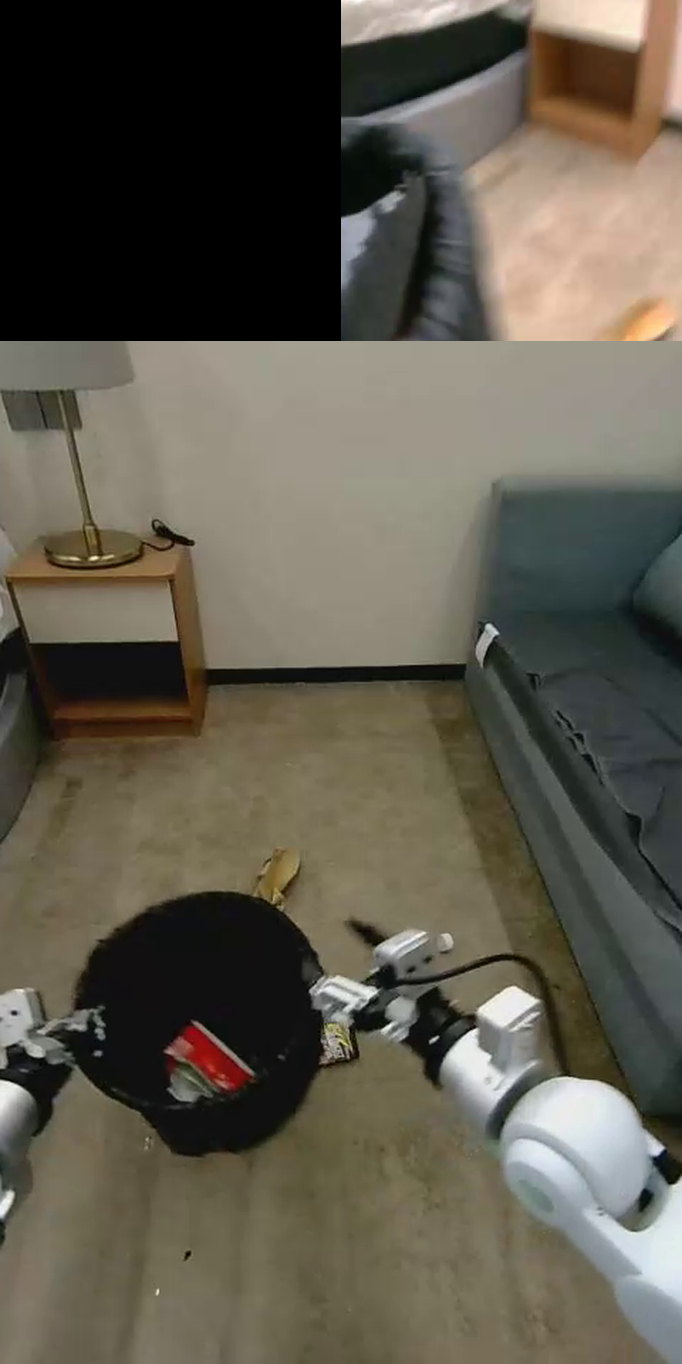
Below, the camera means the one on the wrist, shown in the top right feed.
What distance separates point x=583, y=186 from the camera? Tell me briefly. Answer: Roughly 123cm.
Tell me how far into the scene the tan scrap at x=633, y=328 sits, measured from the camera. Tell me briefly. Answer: Looks like 75cm.
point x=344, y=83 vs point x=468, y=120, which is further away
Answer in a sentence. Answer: That would be point x=468, y=120.
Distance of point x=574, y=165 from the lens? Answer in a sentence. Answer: I'd say 133cm.
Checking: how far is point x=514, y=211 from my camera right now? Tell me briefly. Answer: Roughly 112cm.
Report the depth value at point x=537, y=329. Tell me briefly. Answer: About 81cm from the camera.
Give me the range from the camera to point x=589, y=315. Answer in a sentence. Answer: It's roughly 83cm from the lens.
